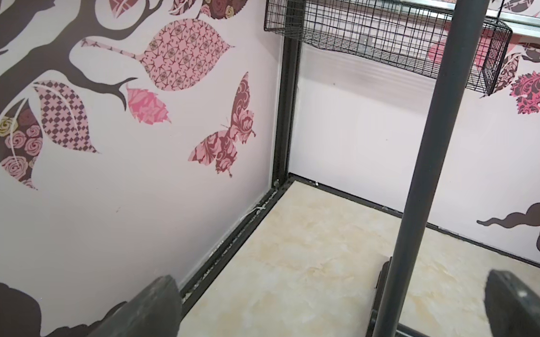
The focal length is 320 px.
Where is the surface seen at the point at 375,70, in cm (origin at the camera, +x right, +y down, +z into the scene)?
(21.6, -18.8, 61.1)

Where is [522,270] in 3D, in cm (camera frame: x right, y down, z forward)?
(48.3, 18.4, 57.3)

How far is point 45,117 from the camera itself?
316mm

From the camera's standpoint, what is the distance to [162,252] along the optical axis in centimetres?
52.9

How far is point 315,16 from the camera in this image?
60.4 cm

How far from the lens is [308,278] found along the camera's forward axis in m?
0.551

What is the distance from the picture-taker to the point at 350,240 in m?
0.623

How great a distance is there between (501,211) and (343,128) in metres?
0.368

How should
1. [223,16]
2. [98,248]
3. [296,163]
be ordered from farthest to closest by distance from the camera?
[296,163] > [223,16] > [98,248]

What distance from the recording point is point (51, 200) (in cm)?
35.2

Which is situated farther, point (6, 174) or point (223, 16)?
point (223, 16)

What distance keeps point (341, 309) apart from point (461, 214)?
349mm

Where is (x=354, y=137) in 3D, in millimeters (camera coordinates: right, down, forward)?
(191, -65, 694)

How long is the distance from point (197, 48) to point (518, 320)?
438 mm

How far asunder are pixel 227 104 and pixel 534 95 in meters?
0.551

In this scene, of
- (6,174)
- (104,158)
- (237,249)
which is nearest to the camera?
(6,174)

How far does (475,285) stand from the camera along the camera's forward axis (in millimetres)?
546

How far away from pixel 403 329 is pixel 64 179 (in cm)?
45.0

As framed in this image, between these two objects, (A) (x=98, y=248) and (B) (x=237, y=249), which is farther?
(B) (x=237, y=249)

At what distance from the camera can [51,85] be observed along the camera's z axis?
1.013 feet

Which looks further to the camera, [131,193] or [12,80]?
[131,193]

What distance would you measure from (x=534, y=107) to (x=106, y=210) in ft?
2.257

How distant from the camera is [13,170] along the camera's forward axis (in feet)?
1.030
